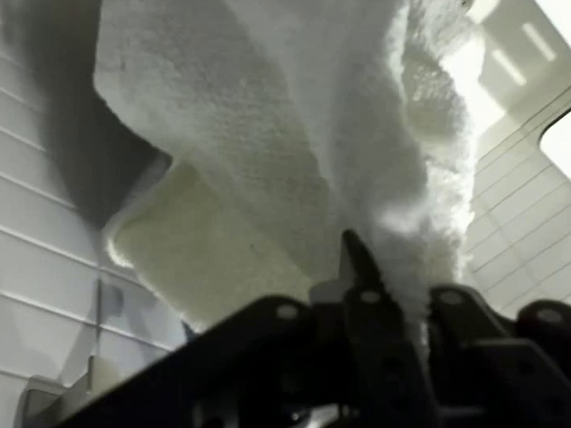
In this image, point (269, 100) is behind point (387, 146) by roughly 1.0 in.
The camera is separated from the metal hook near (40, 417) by 17.2 in.
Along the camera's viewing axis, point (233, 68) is 6.7 in out.
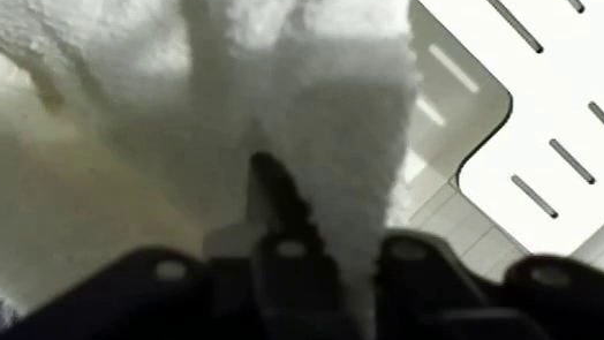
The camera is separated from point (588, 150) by 64.4 in.
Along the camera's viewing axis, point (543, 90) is 60.6 in out.
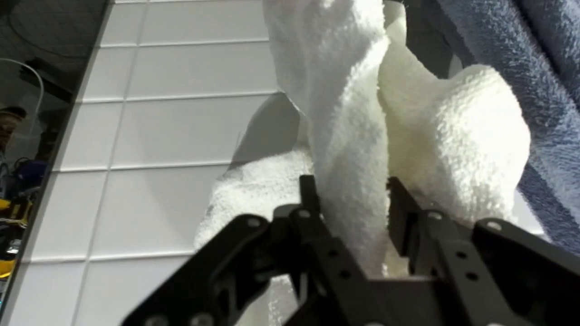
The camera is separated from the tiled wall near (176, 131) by 10.7 in.
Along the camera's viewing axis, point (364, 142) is 5.3 in out.
